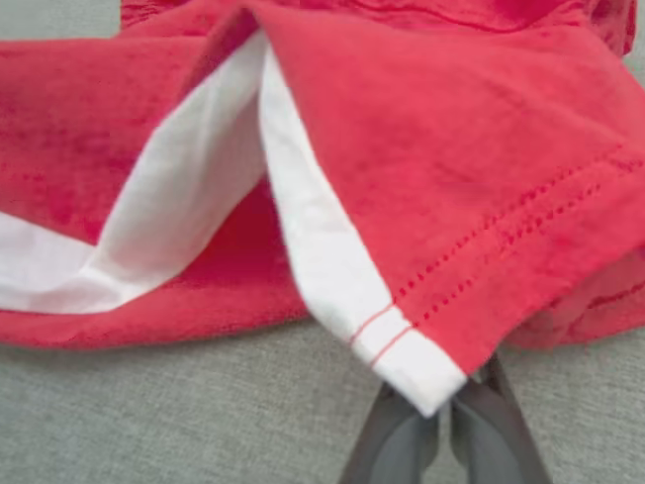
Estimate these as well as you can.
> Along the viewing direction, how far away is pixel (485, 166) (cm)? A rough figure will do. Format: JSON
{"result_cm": 9}
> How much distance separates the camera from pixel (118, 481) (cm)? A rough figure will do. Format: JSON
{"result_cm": 13}
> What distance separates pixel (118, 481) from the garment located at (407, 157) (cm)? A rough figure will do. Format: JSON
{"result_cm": 11}
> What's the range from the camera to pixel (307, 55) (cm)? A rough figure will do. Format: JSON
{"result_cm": 10}
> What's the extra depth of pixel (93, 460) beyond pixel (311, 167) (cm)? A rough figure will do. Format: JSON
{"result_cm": 5}
